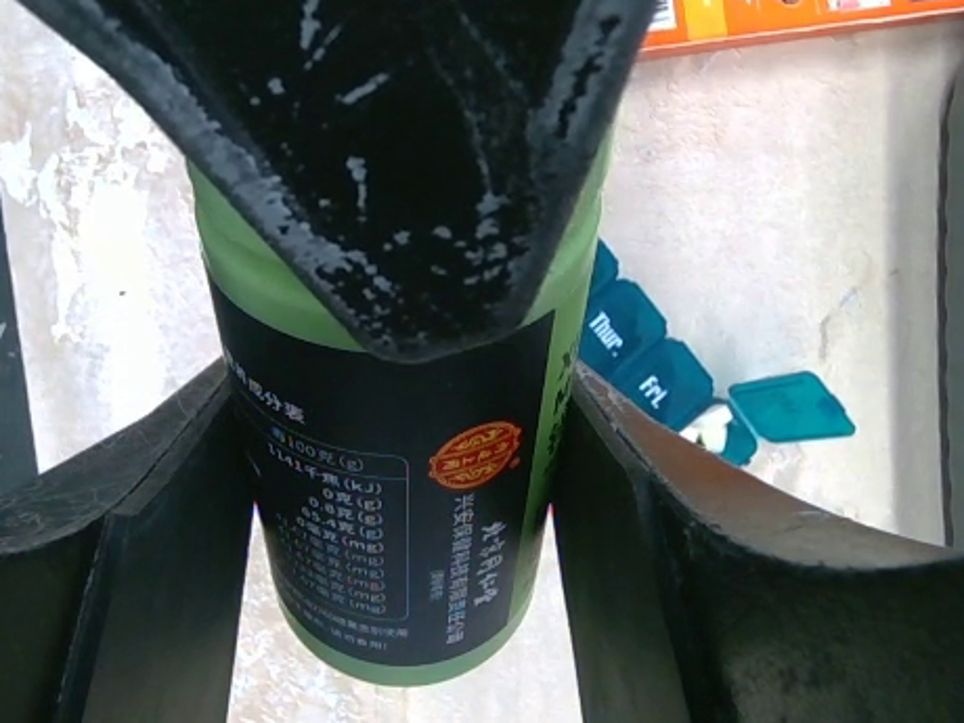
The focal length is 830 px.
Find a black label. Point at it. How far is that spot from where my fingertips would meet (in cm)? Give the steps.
Where the fingertips would meet: at (404, 370), depth ≈ 14.9 cm
Black label: at (388, 466), depth ≈ 10.0 cm
Ahead = object depth - fingertip depth = 10.0 - 14.9 = -4.9 cm
Right of the fingertips ≈ -0.1 cm
Down from the fingertips ≈ 0.6 cm
Total distance = √(ahead² + right² + down²) = √((-4.9)² + (-0.1)² + 0.6²) = 4.9 cm
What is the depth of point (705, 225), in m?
0.328
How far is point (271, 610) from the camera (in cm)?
31.2
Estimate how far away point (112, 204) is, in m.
0.301
